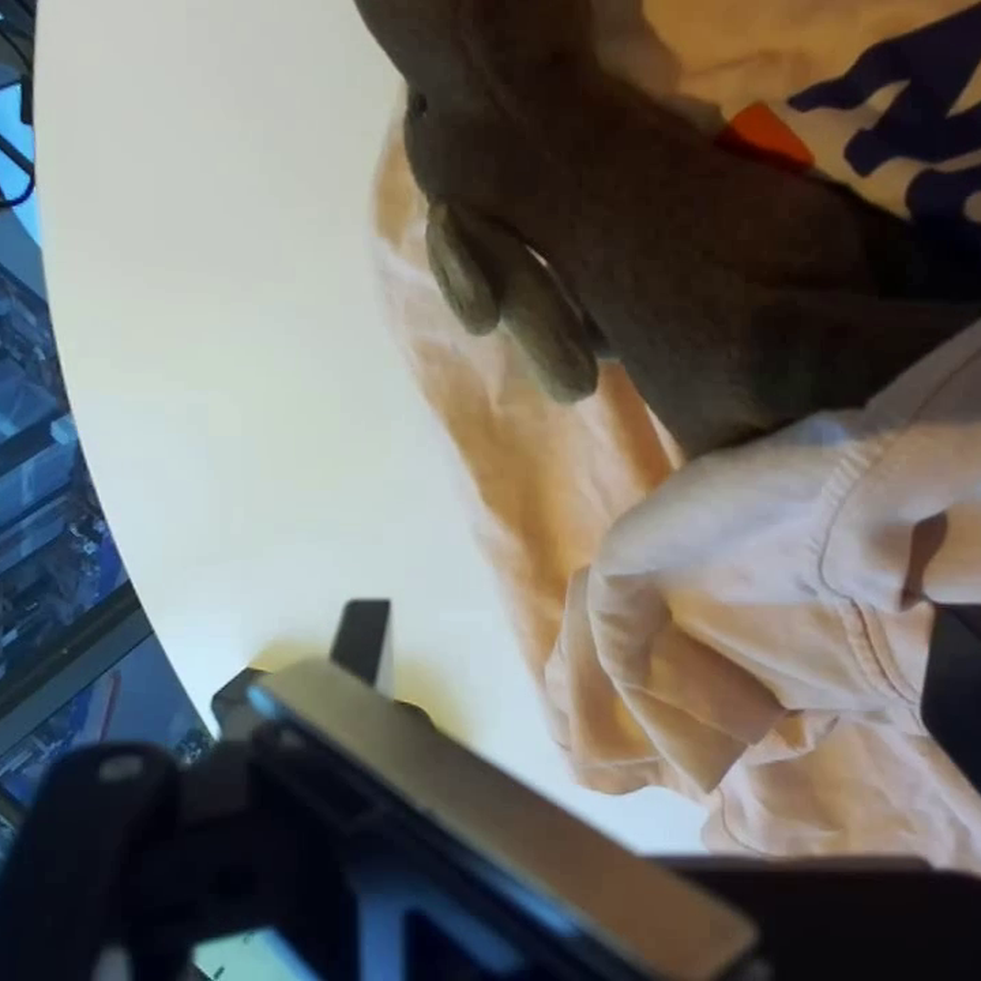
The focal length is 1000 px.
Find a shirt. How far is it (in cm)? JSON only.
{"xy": [538, 506], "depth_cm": 33.0}
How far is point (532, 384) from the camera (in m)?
0.30
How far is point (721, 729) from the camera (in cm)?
26.5
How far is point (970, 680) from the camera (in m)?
0.14
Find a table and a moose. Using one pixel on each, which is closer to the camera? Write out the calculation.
Table: pixel (225, 380), depth ≈ 40.2 cm
Moose: pixel (660, 217), depth ≈ 22.5 cm
Comparison: 22.5 < 40.2
Closer: moose
